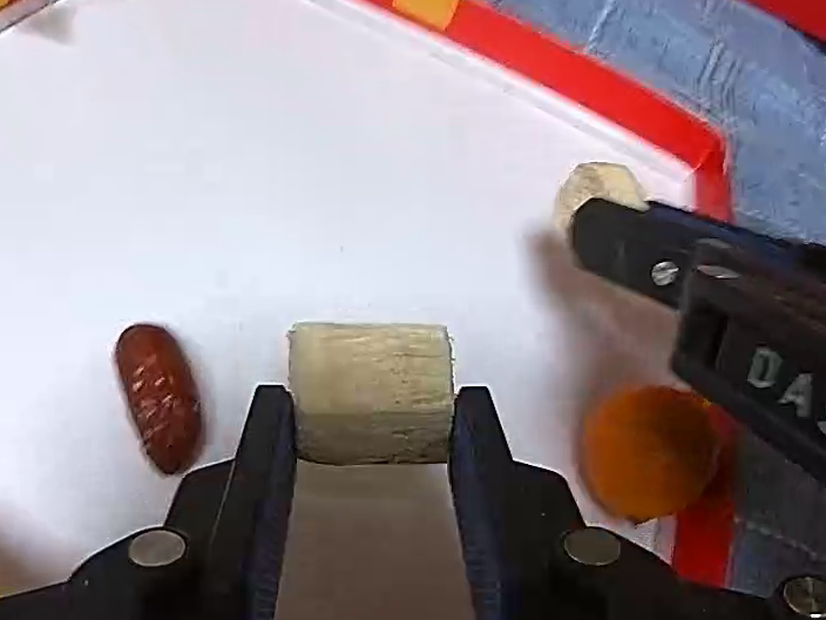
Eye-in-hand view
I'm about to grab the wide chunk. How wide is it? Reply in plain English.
Side to side, the width of the wide chunk is about 2.7 centimetres.
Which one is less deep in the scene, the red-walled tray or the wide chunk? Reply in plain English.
Measured from the camera, the closer of the red-walled tray and the wide chunk is the wide chunk.
